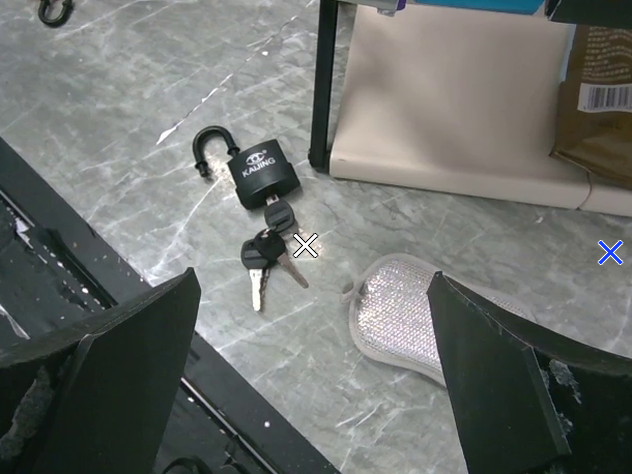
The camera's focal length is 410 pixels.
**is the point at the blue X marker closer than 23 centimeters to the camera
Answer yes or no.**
No

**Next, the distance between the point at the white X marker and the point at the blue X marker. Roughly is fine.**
27 centimeters

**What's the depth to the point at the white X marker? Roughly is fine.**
38 centimeters

